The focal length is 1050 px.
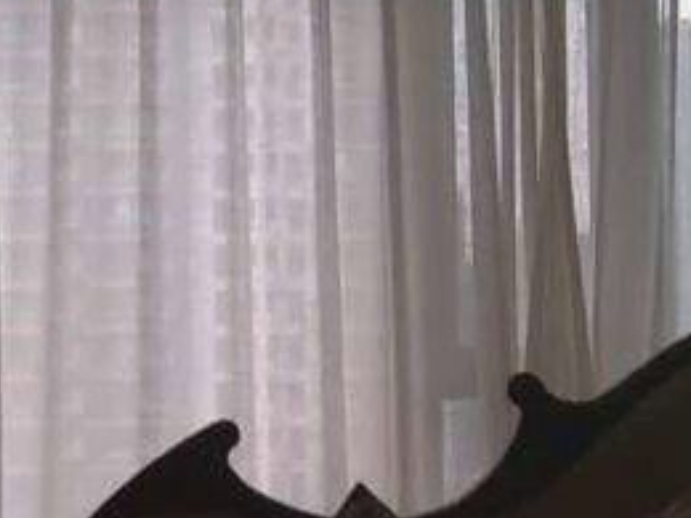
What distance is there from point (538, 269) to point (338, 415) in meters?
0.59

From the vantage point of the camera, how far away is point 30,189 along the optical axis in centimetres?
240.5

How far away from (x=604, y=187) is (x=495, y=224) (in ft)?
0.96

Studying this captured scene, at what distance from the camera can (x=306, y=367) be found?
8.055 ft

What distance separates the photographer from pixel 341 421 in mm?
2443

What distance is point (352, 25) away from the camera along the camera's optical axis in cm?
253.7

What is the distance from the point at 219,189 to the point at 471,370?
0.74m

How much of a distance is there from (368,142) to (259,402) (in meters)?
0.67

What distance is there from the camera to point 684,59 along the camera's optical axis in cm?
265.4

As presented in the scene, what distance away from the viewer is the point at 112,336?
2402mm

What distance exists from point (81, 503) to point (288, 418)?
1.699 ft

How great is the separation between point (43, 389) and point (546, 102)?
137.7cm

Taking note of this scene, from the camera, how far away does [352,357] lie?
2469 mm

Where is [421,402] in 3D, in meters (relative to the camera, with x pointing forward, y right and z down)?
(2.477, 0.177, 0.341)

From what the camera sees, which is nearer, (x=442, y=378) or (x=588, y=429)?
(x=588, y=429)

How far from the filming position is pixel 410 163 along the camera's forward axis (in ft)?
8.29

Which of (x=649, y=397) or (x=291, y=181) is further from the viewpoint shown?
(x=291, y=181)

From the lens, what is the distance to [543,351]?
2.51 metres

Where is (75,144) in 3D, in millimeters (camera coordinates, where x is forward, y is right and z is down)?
(2428, -631, -267)

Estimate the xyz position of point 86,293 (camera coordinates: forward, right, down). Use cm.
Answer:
(240.2, -60.4, 8.0)
